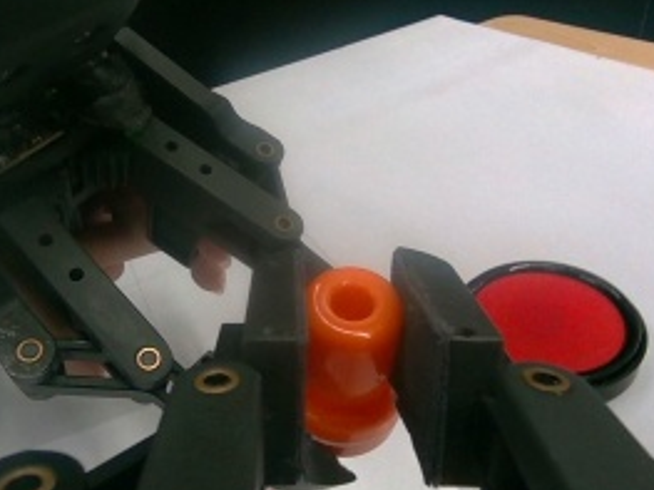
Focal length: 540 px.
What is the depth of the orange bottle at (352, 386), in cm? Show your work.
True span ≈ 3.3 cm
Edge pixels: (351, 454), (356, 270)
Apparent span = √((356 − 351)² + (454 − 270)²) = 184 px
Depth = focal length × true span ÷ apparent span = 540 × 3.3 ÷ 184 = 9.7 cm
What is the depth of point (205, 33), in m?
0.59
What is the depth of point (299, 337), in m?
0.07
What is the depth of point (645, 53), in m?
0.45
